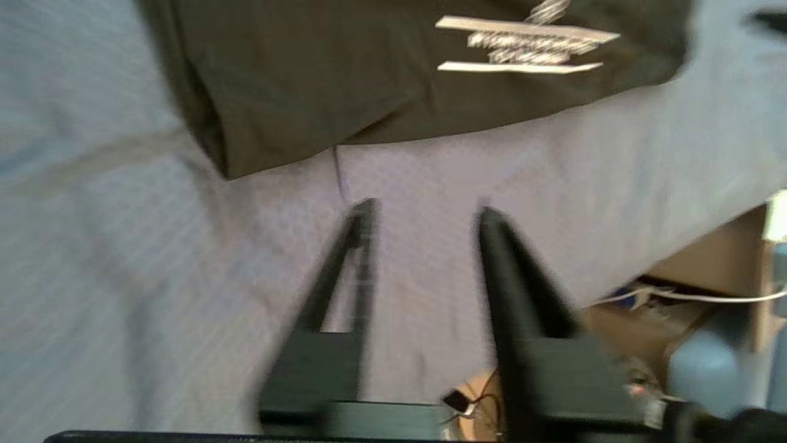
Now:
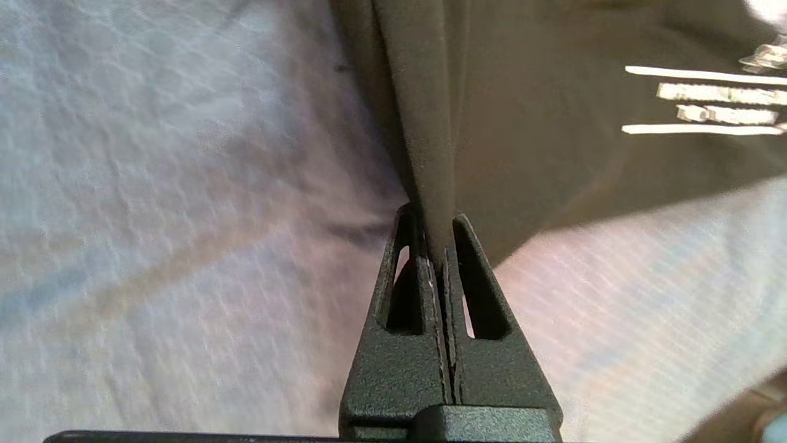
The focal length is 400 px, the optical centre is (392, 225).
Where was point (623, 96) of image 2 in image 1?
[432, 41]
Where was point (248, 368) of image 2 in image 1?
[166, 231]
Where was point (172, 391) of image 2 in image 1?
[111, 244]
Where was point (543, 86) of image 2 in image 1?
[367, 33]
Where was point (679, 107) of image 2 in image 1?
[478, 49]
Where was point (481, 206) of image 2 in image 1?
[331, 119]
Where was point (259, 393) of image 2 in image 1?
[176, 251]
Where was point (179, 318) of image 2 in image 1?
[111, 191]
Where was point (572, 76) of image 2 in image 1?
[388, 27]
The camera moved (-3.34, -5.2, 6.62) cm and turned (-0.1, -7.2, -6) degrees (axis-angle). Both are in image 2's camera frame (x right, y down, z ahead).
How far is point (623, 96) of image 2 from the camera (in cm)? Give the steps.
Match in image 1: (432, 41)
Lens distortion: small
Without the rotation = (432, 41) rotated by (0.1, 7.2, 6) degrees = (503, 44)
Disparity in x = 503 - 623 = -120 px
Pixels from centre = 503 - 392 = 111 px
Depth = (focal length * move right - pixels from centre * move ahead) / disparity = (400 * (-3.34) - 111 * 6.62) / (-120) = (-1336 - 734.82) / (-120) = -2070.82 / (-120) = 17.3 cm
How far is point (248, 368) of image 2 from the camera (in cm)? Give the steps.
Match in image 1: (166, 231)
Lens distortion: small
Without the rotation = (166, 231) rotated by (0.1, 7.2, 6) degrees = (229, 210)
Disparity in y = 210 - 368 = -158 px
Pixels from centre = 210 - 225 = -15 px
Depth = (focal length * move down - pixels from centre * move ahead) / disparity = (400 * (-5.2) - (-15) * 6.62) / (-158) = (-2080 - (-99.3)) / (-158) = -1980.7 / (-158) = 12.5 cm
